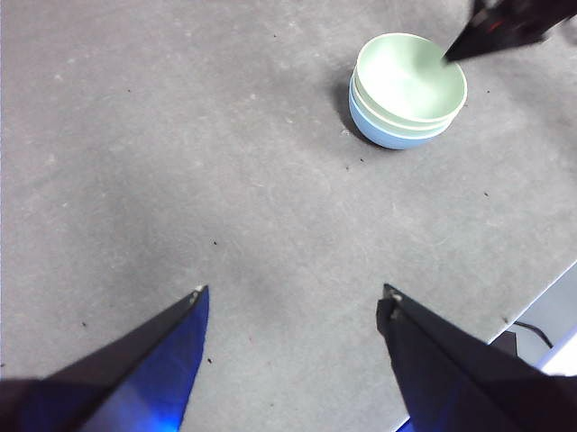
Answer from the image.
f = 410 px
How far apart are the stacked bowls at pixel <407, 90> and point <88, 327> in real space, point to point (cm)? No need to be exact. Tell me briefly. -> That's roughly 47 centimeters.
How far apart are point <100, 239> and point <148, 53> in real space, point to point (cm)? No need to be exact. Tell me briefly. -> That's roughly 28 centimeters.
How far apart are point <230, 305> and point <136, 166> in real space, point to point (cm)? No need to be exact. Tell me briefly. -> That's roughly 20 centimeters.
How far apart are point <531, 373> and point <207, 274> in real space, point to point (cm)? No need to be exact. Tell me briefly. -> That's roughly 38 centimeters.
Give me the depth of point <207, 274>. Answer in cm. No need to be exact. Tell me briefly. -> Close to 43 centimeters.
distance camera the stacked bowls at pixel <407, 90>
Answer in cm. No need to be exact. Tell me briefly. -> Maybe 55 centimeters.
